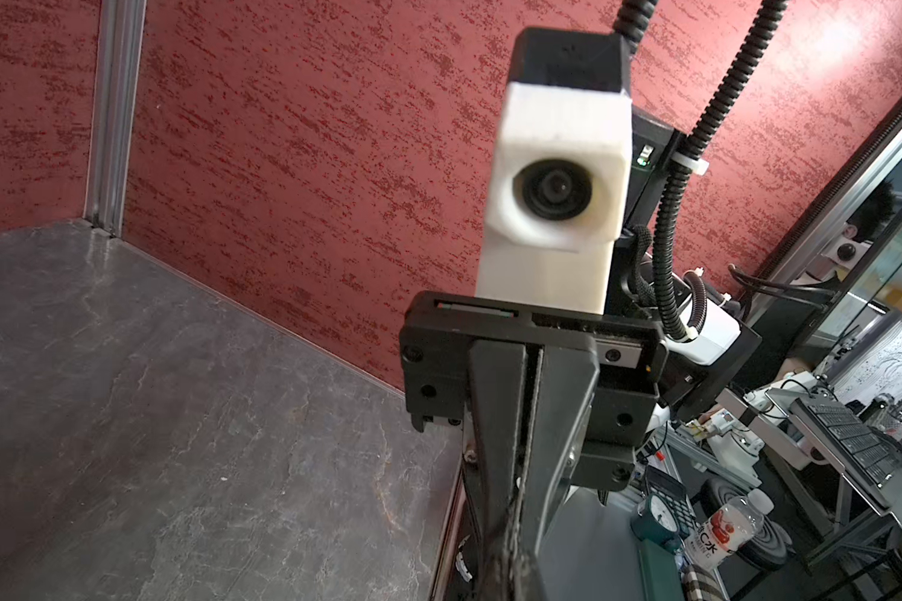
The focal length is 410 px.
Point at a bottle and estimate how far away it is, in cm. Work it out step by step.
Pixel: (734, 524)
Opposite edges: (692, 561), (767, 495)
Span in the image = √((767 - 692)² + (561 - 495)²) = 100 px
Real span ≈ 17.9 cm
Depth = focal length × real span / span in the image = 410 × 17.9 / 100 = 73.4 cm
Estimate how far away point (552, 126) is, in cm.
9.1
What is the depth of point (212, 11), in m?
0.58
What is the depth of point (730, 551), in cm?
75.6
